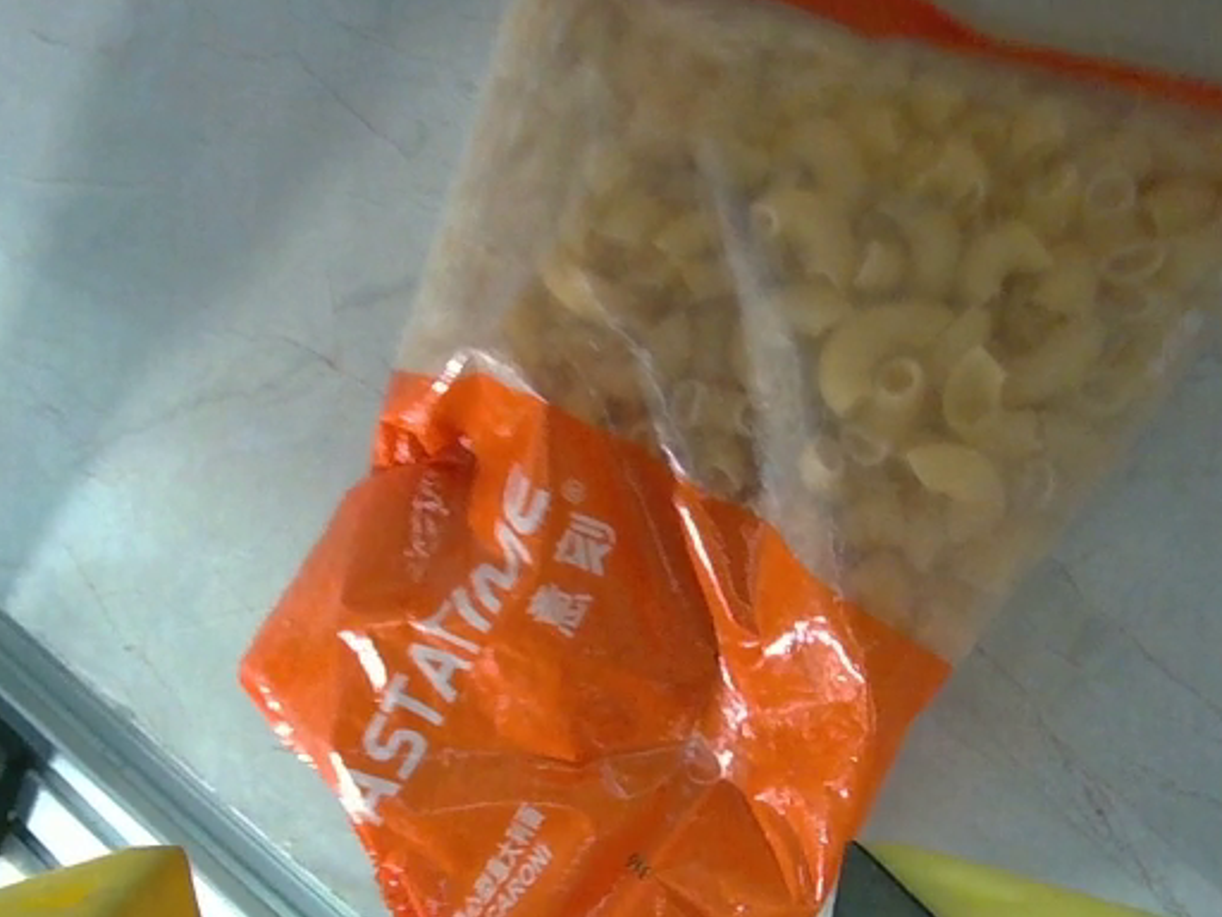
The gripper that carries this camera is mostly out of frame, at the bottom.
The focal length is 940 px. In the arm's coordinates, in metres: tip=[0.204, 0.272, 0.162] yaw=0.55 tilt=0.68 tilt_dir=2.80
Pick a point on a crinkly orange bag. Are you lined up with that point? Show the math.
Crinkly orange bag: at (803, 306)
Where the gripper would land if lowered vertically: (763, 735)
Error right in the picture ≈ 0.013 m
Error up in the picture ≈ 0.083 m
Picture right, in the arm's axes = (cos(yaw), sin(yaw)) = (cos(0.55), sin(0.55)) = (0.853, 0.523)
Picture up, in the arm's axes = (-sin(yaw), cos(yaw)) = (-0.523, 0.853)
Move = error right × picture right + error up × picture up = 0.013 × (0.853, 0.523) + 0.083 × (-0.523, 0.853) = (-0.032, 0.078) m
Goal = tip + move = (0.204, 0.272) + (-0.032, 0.078) = (0.172, 0.350) m
Distance to move = √((-0.032)² + 0.078²) = 0.084 m
Lined up (within 0.02 m)? 0.084 ≥ 0.02, so no
